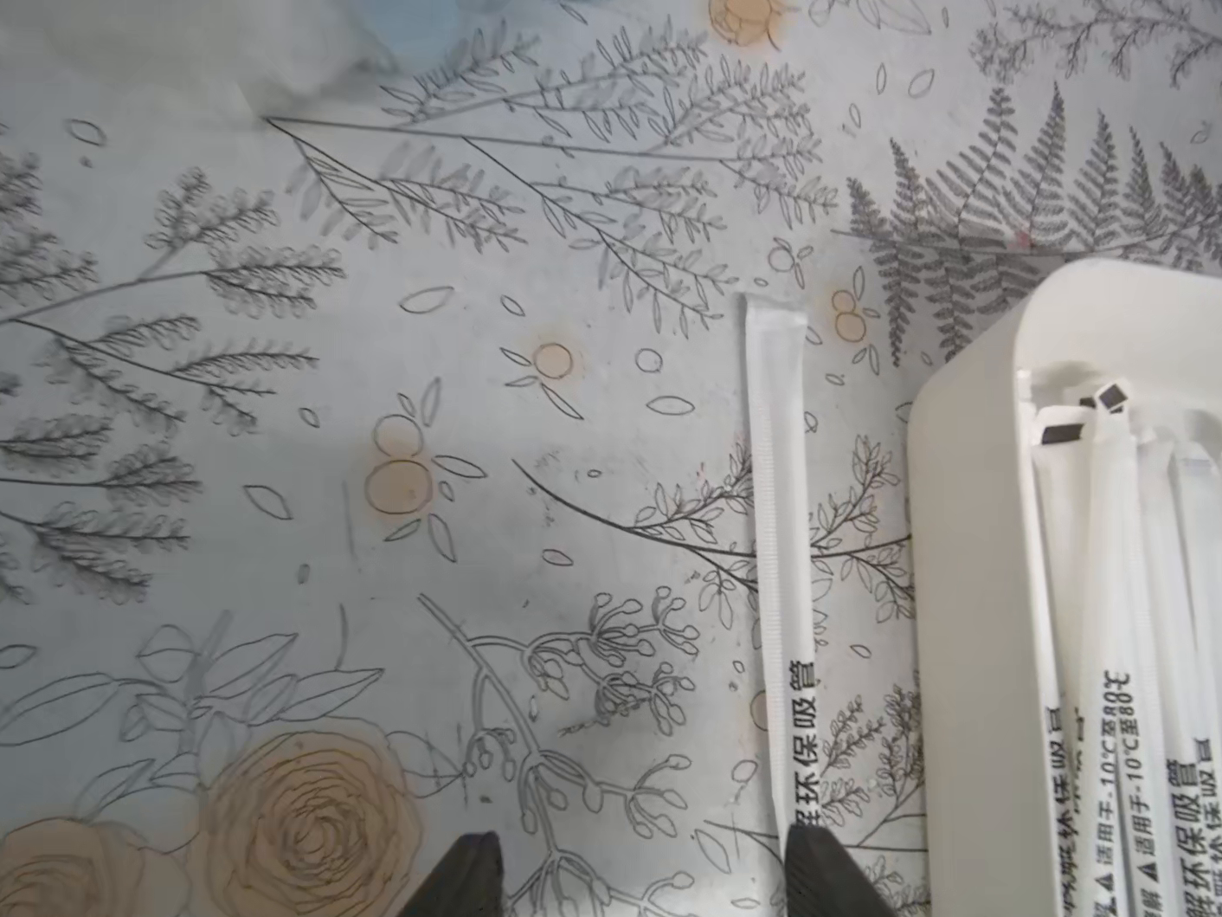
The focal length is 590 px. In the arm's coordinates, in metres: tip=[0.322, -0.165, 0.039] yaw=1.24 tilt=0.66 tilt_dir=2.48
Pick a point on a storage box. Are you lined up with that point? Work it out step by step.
Storage box: pixel (1210, 340)
Spot straight below the gripper: (600, 800)
Error right in the picture ≈ 0.149 m
Error up in the picture ≈ 0.099 m
Picture right, in the arm's axes = (cos(yaw), sin(yaw)) = (cos(1.24), sin(1.24)) = (0.325, 0.946)
Picture up, in the arm's axes = (-sin(yaw), cos(yaw)) = (-0.946, 0.325)
Move = error right × picture right + error up × picture up = 0.149 × (0.325, 0.946) + 0.099 × (-0.946, 0.325) = (-0.045, 0.173) m
Goal = tip + move = (0.322, -0.165) + (-0.045, 0.173) = (0.277, 0.008) m
Length of the move = √((-0.045)² + 0.173²) = 0.179 m
Lined up (within 0.02 m)? 0.179 ≥ 0.02, so no
